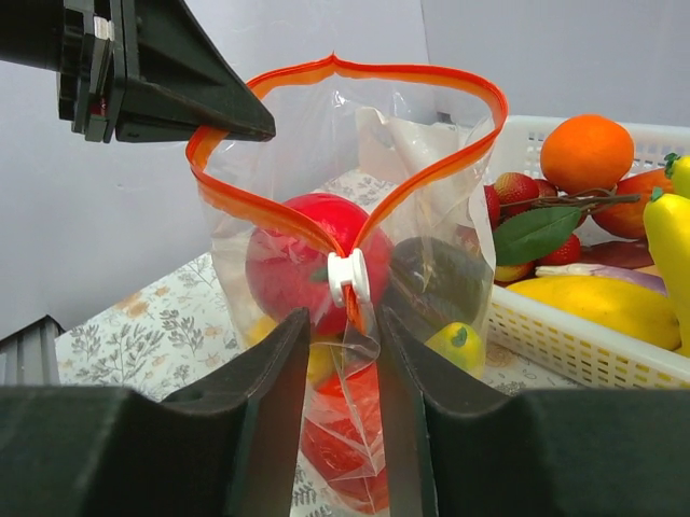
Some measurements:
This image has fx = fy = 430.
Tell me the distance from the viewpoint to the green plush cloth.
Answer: No green plush cloth in this image.
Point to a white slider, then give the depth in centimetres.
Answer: (348, 276), 13.1 cm
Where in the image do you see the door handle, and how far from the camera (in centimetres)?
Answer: Not in the image.
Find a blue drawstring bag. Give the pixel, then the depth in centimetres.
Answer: Not in frame.
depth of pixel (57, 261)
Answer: 55.7 cm.
